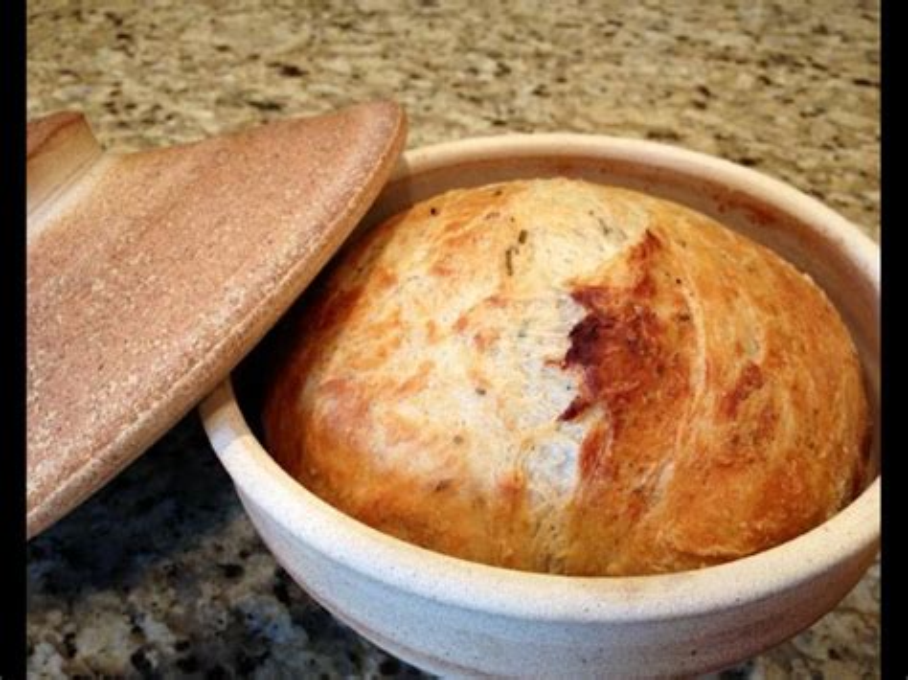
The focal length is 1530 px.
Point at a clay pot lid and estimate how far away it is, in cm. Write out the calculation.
Location: (169, 274)
Edges: (27, 531), (376, 102)
Size in the image = √((376 − 27)² + (531 − 102)²) = 553 px
Physical size ≈ 19.4 cm
Depth = focal length × physical size ÷ size in the image = 1530 × 19.4 ÷ 553 = 53.7 cm
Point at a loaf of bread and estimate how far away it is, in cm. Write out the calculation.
Location: (567, 385)
Edges: (280, 362), (866, 408)
Size in the image = √((866 − 280)² + (408 − 362)²) = 588 px
Physical size ≈ 20.1 cm
Depth = focal length × physical size ÷ size in the image = 1530 × 20.1 ÷ 588 = 52.3 cm
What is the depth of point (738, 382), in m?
0.52
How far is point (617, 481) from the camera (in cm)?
50.4
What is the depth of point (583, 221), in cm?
56.2
